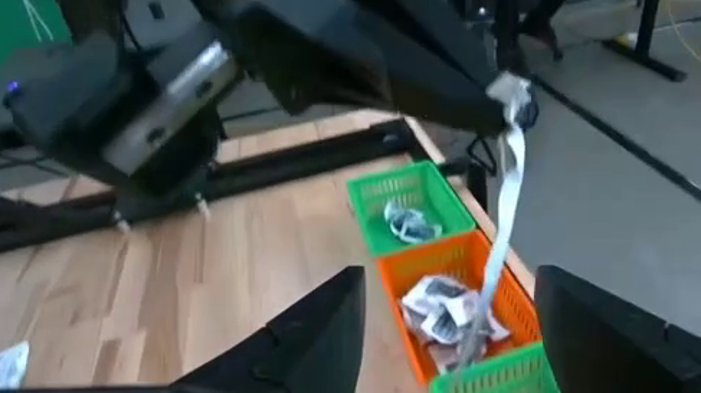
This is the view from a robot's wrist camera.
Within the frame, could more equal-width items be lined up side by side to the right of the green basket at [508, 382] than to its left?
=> no
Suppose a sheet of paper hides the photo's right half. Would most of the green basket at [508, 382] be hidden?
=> yes
